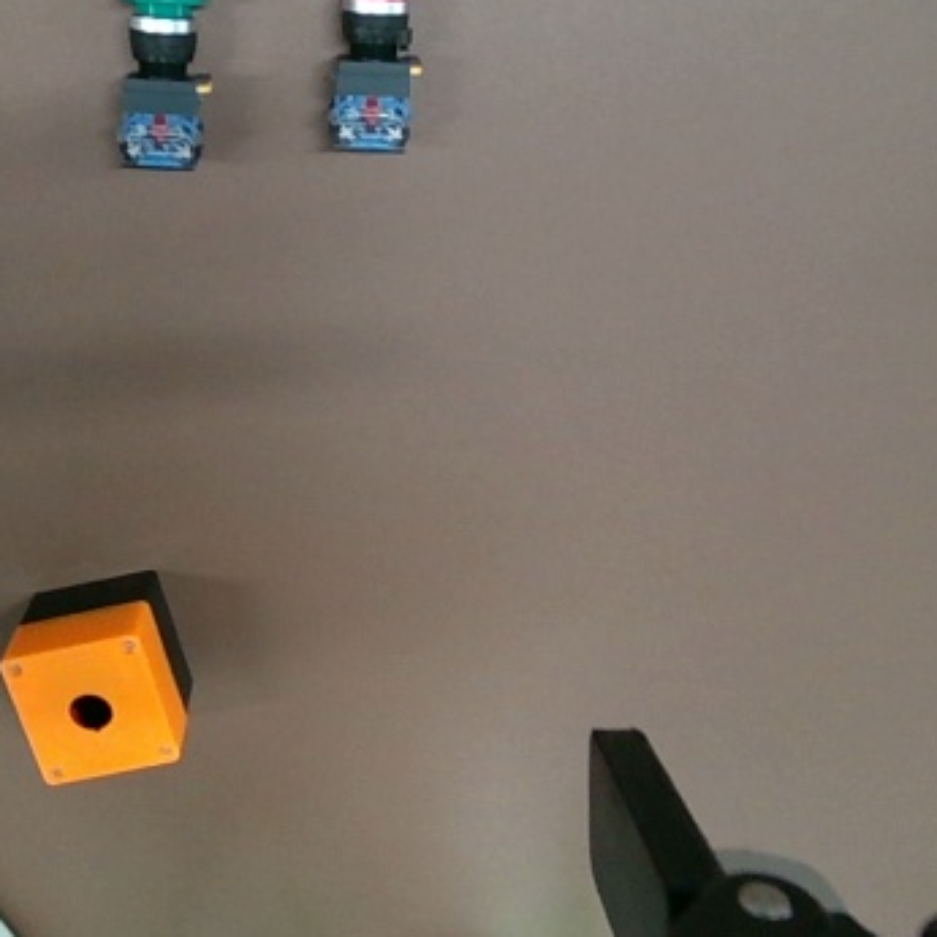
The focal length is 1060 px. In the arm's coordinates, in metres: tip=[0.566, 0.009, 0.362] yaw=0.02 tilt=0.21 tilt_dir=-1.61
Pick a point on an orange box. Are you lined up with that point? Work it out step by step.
Orange box: pixel (93, 669)
Going straight down, the gripper lands at: (328, 251)
Gap right in the image ≈ -0.119 m
Gap up in the image ≈ -0.194 m
Image right, in the arm's axes = (cos(yaw), sin(yaw)) = (cos(0.02), sin(0.02)) = (1.000, 0.020)
Image up, in the arm's axes = (-sin(yaw), cos(yaw)) = (-0.020, 1.000)
Move = gap right · image right + gap up · image up = -0.119 · (1.000, 0.020) + (-0.194) · (-0.020, 1.000) = (-0.115, -0.196) m
Target = tip + move = (0.566, 0.009) + (-0.115, -0.196) = (0.451, -0.187) m
Length of the move = √((-0.115)² + (-0.196)²) = 0.227 m
Lined up (within 0.02 m)? 0.227 ≥ 0.02, so no
